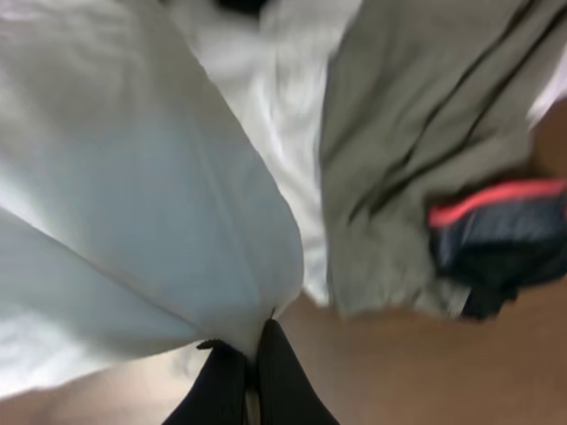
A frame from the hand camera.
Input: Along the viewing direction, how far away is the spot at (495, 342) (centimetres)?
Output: 42.8
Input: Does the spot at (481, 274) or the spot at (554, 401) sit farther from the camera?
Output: spot at (554, 401)
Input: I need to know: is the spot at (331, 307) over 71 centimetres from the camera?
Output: No.
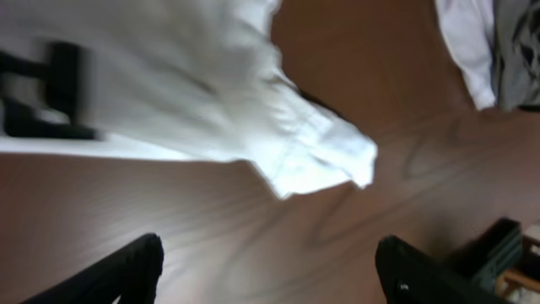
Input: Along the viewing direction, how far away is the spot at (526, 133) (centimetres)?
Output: 44.0
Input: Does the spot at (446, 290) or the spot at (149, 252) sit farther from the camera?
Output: spot at (149, 252)
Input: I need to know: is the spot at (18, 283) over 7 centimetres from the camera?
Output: Yes.
